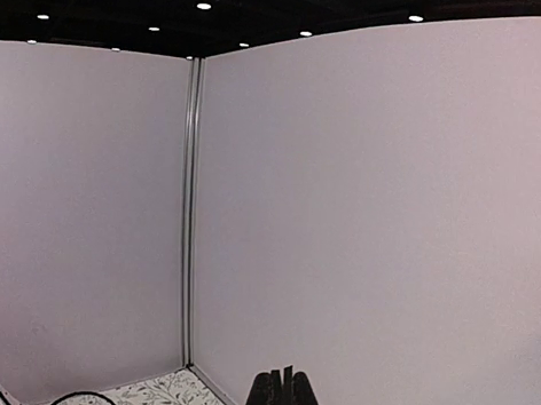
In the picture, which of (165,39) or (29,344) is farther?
(165,39)

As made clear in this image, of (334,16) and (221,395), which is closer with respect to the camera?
(221,395)

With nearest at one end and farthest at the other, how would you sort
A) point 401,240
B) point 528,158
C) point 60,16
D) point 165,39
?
point 528,158 < point 401,240 < point 60,16 < point 165,39

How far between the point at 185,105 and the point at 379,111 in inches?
24.31

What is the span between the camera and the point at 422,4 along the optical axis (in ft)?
10.910

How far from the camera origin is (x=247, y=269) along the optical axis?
924 millimetres

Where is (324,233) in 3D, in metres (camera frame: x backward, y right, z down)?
(-0.722, 0.101, 0.059)

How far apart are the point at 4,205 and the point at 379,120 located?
845 millimetres

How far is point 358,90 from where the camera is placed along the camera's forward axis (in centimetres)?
64.2

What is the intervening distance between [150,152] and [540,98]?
2.961 ft

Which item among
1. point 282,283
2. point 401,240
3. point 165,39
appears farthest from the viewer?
point 165,39

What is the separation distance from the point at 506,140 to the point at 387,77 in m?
0.223

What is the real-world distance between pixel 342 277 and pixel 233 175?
38.9 cm

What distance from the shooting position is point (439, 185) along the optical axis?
0.538 meters

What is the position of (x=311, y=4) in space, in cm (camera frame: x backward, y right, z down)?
(-367.4, 41.8, -205.6)

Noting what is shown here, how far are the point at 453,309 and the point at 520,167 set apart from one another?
23.0 cm

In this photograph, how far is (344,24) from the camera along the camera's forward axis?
394.8 cm

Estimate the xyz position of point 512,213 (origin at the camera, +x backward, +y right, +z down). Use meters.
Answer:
(-0.450, 0.321, 0.017)

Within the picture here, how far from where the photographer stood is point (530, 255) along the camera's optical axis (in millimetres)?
434

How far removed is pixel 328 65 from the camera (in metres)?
0.688

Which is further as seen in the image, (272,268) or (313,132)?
(272,268)

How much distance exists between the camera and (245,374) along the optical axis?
95.9 cm

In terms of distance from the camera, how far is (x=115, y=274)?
3.307ft
